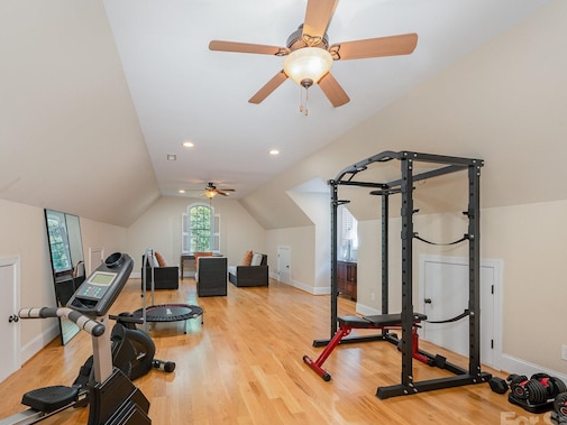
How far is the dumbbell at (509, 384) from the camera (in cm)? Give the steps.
Endpoints: (488, 383), (526, 379)
Real span: about 31.3 cm
Span in the image = sqrt((526 - 488)^2 + (383 - 379)^2) = 38 px
Focal length: about 310 px
Distance = focal length * real span / span in the image = 310 * 31.3 / 38 = 255.3 cm
